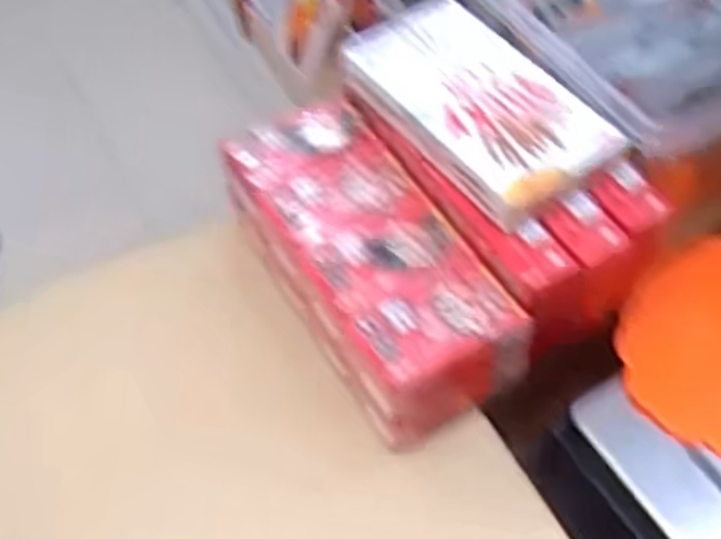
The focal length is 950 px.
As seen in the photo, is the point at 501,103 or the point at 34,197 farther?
the point at 34,197

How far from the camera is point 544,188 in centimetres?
50.3

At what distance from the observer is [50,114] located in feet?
6.299

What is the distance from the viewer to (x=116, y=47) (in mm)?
2002

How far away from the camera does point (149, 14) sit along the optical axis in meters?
2.043

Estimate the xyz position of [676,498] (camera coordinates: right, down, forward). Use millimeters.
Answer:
(172, 125, 523)

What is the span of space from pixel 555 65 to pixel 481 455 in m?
0.226

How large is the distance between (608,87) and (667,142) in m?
0.047

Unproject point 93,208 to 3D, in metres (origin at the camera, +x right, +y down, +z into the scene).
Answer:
(-0.558, -0.128, 1.983)

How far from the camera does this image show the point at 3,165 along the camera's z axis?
73.34 inches

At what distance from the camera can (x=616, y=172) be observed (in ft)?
1.738

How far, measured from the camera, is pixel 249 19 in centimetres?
176.5

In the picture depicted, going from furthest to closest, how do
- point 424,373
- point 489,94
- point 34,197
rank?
point 34,197
point 489,94
point 424,373

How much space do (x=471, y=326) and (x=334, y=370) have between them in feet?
0.298

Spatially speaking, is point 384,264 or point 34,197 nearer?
point 384,264

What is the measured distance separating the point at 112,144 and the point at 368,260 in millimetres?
1599

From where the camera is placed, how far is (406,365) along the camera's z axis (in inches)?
18.84

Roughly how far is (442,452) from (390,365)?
7.3 centimetres

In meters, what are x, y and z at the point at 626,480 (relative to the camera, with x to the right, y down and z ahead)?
(0.149, 0.118, 0.536)

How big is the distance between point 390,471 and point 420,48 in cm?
24.3

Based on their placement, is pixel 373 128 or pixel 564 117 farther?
pixel 373 128

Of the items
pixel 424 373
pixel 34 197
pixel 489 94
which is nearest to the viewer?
pixel 424 373

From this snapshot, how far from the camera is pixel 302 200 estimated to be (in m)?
0.544
